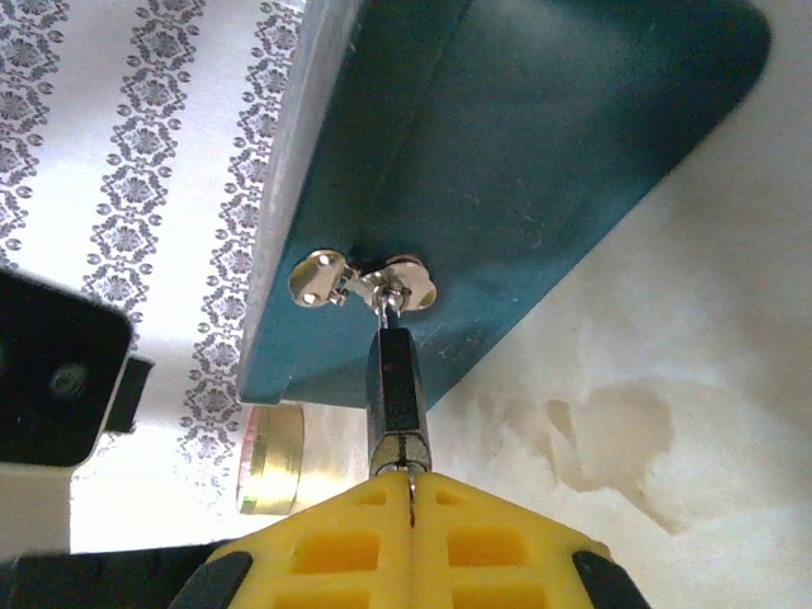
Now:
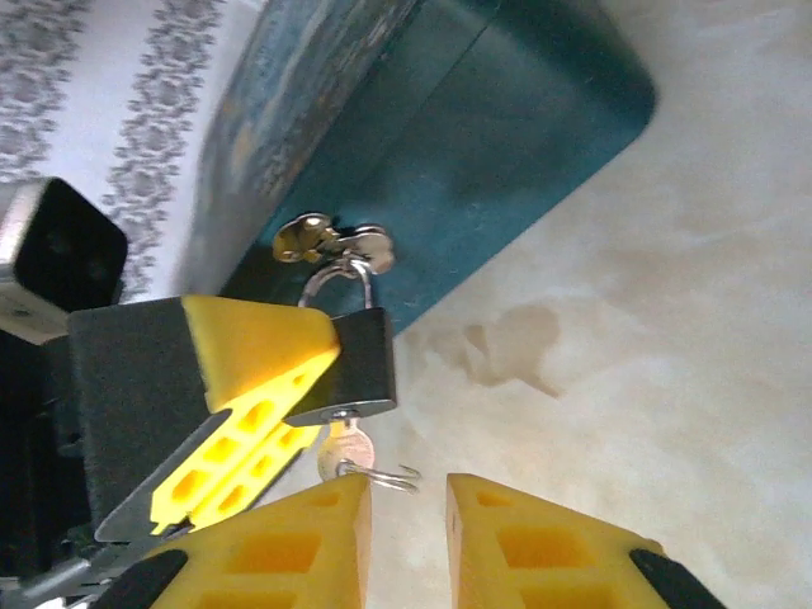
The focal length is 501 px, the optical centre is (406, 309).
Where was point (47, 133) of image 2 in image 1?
[167, 179]
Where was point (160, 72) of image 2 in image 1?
[261, 106]
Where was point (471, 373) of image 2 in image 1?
[554, 467]
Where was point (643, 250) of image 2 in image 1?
[807, 321]
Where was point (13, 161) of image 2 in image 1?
[142, 209]
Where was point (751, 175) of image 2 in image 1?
out of view
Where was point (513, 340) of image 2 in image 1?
[607, 432]
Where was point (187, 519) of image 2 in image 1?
out of view
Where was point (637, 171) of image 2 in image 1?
[789, 191]
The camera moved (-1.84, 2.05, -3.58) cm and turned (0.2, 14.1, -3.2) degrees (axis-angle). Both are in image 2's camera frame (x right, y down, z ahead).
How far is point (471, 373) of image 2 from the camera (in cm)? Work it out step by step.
In image 1: (554, 467)
Lens distortion: small
With the camera's turn undone = (554, 467) rotated by (-0.2, -14.1, 3.2) degrees = (418, 467)
Parallax in y = 467 - 373 = 94 px
Pixels from centre = 467 - 309 = 158 px
Depth = (focal length × move down - pixels from centre × move ahead) / parallax = (501 × 2.05 - 158 × (-3.58)) / 94 = (1027.05 - (-565.64)) / 94 = 1592.69 / 94 = 16.9 cm
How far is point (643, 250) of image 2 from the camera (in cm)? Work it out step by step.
In image 1: (807, 321)
Lens distortion: small
With the camera's turn undone = (807, 321) rotated by (-0.2, -14.1, 3.2) degrees = (634, 337)
Parallax in y = 337 - 250 = 87 px
Pixels from centre = 337 - 309 = 28 px
Depth = (focal length × move down - pixels from centre × move ahead) / parallax = (501 × 2.05 - 28 × (-3.58)) / 87 = (1027.05 - (-100.24)) / 87 = 1127.29 / 87 = 13.0 cm
